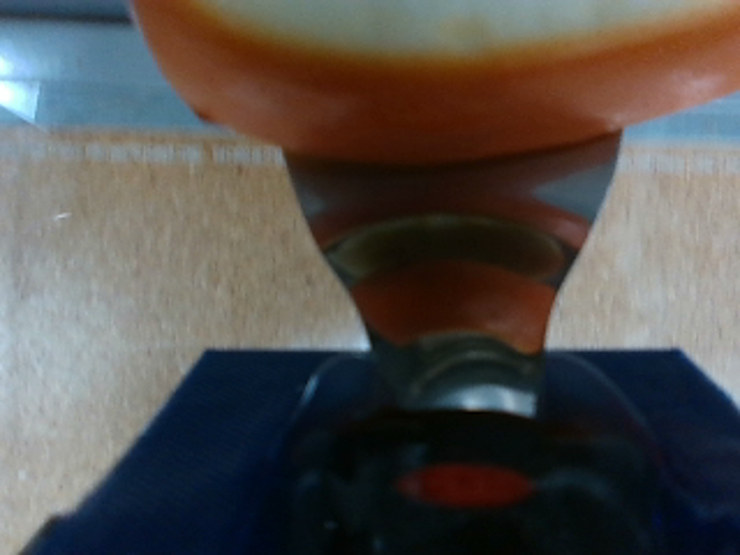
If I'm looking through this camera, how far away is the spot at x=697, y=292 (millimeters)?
265 mm.

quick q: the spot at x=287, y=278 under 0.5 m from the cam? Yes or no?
Yes

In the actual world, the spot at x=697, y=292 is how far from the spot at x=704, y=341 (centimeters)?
Around 1.8 cm, point to point.

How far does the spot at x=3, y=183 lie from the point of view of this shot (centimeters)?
It's about 22.6 cm away.

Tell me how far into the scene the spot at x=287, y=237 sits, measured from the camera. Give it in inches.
9.5 in or so.

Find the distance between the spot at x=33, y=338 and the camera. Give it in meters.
Close to 0.227 m.

